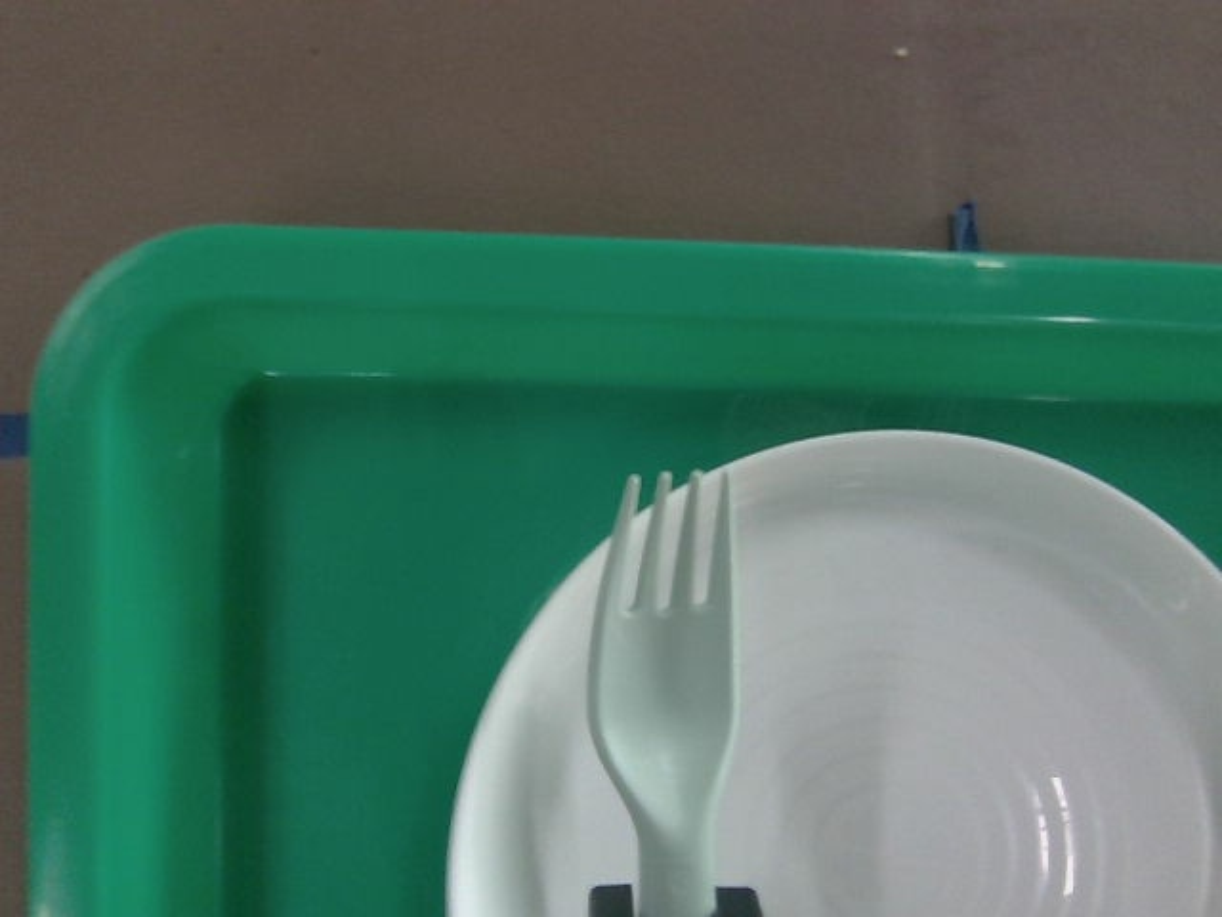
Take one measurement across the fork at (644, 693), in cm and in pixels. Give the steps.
Actual size ≈ 2.5 cm
Edges: (587, 693), (737, 693)
Size in pixels = 737 - 587 = 150 px
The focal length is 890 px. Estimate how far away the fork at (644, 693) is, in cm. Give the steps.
Distance from the camera = focal length × actual size / size in pixels = 890 × 2.5 / 150 = 14.8 cm
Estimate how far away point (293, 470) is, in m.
0.195
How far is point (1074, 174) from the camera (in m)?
0.214
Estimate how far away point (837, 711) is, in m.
0.193
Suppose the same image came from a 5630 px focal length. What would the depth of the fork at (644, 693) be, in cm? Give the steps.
Distance from the camera = focal length × actual size / size in pixels = 5630 × 2.5 / 150 = 93.8 cm
